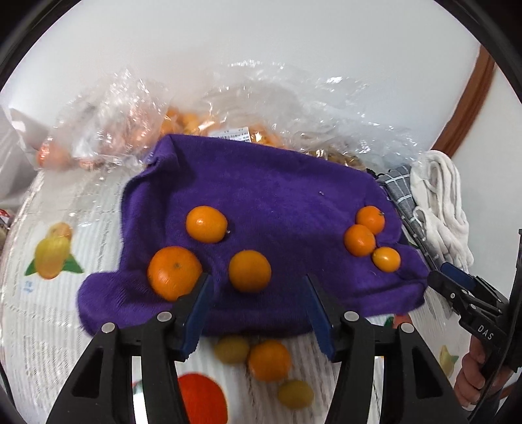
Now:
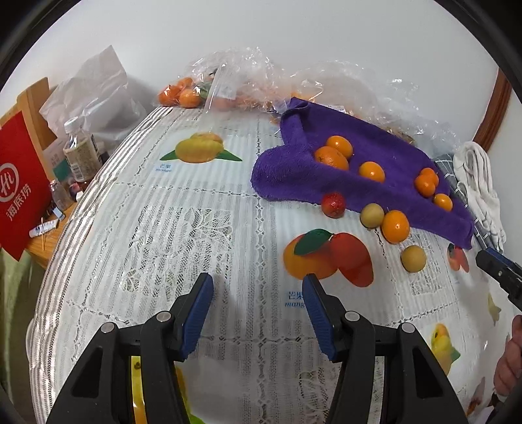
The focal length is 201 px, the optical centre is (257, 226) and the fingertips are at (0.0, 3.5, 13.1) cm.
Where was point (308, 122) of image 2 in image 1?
[188, 167]
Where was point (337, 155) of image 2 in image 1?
[179, 264]
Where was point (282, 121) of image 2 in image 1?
[124, 199]
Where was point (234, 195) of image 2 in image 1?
[75, 329]
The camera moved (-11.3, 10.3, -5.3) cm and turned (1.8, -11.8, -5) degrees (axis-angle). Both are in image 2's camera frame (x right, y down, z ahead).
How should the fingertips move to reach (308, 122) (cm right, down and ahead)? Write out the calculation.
Match in image 1: (188, 167)
Lens distortion: too large to triangulate
Estimated depth ≈ 28.6 cm
Right of the camera ≈ 8.2 cm
Down from the camera ≈ -16.9 cm
From the fingertips = (right, down, depth) - fingertips = (8.2, -16.9, 28.6) - (0.0, 3.5, 13.1) = (8.2, -20.4, 15.5) cm
Is that point where the fingertips would close? no
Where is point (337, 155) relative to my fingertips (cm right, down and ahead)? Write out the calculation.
Match in image 1: (179, 264)
Lens distortion: too large to triangulate
Estimated depth ≈ 18.7 cm
Right of the camera ≈ 8.3 cm
Down from the camera ≈ -7.4 cm
From the fingertips = (right, down, depth) - fingertips = (8.3, -7.4, 18.7) - (0.0, 3.5, 13.1) = (8.3, -10.9, 5.6) cm
Is that point where the fingertips would close? no
